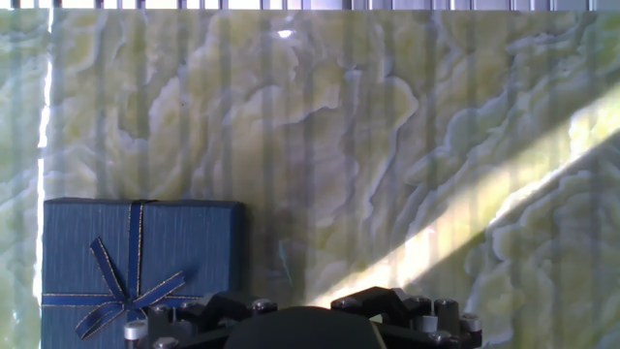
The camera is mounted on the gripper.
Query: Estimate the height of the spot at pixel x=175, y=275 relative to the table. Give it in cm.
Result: 7.7 cm.
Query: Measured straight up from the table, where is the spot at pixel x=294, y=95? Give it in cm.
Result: 0.0 cm.
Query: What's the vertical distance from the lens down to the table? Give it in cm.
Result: 42.3 cm.
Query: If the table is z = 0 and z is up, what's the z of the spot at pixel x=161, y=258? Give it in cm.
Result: 7.4 cm.
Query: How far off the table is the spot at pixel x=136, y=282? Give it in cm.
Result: 7.4 cm.
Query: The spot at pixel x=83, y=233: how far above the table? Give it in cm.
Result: 7.4 cm.
